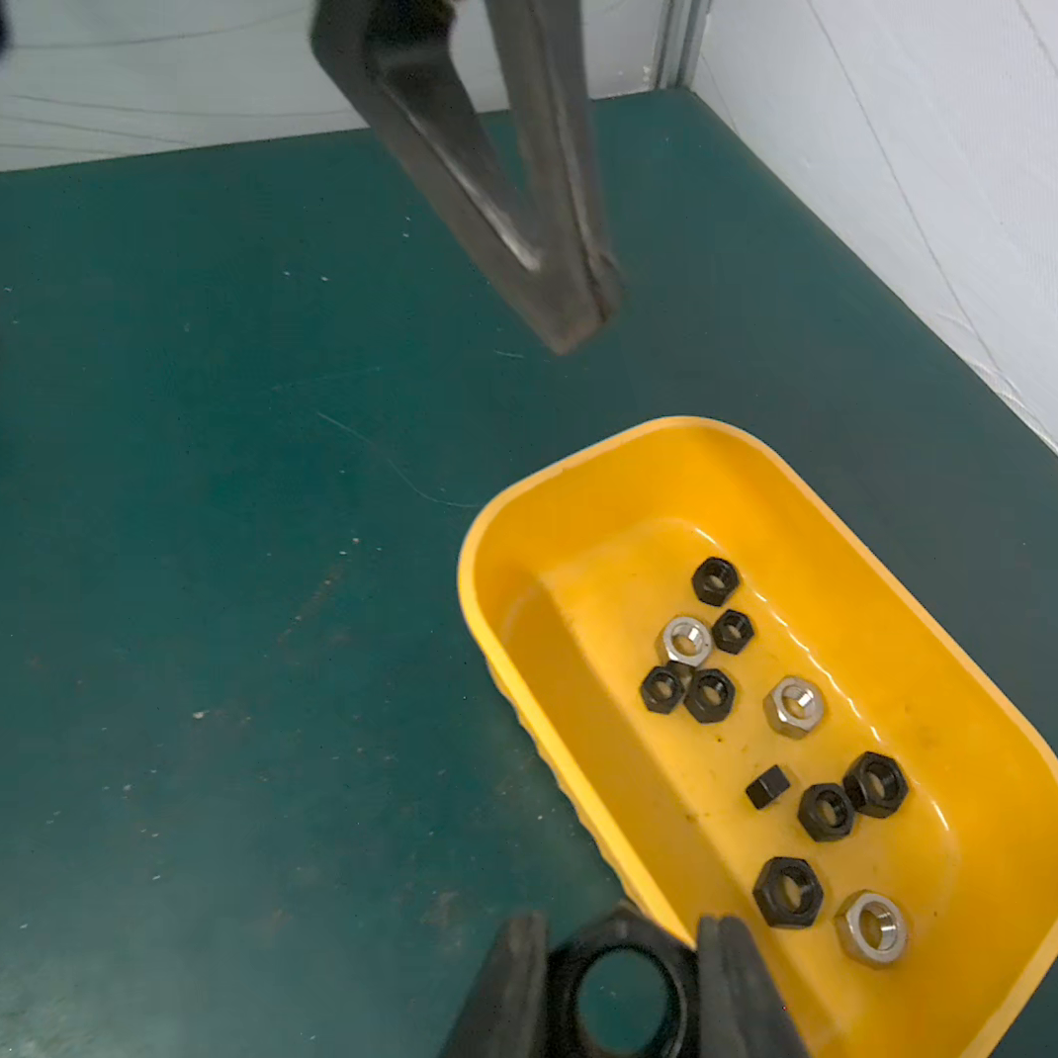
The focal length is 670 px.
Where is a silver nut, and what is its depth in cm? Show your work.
Location: (868, 925)
Endpoints: (837, 914), (906, 942)
Span in pixels = √((906 − 837)² + (942 − 914)²) = 74 px
Real span ≈ 3.1 cm
Distance = focal length × real span ÷ span in pixels = 670 × 3.1 ÷ 74 = 28.1 cm
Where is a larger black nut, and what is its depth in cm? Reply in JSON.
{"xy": [717, 578], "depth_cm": 35.4}
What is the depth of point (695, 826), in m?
0.293
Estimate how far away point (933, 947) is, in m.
0.279
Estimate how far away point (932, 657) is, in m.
0.295
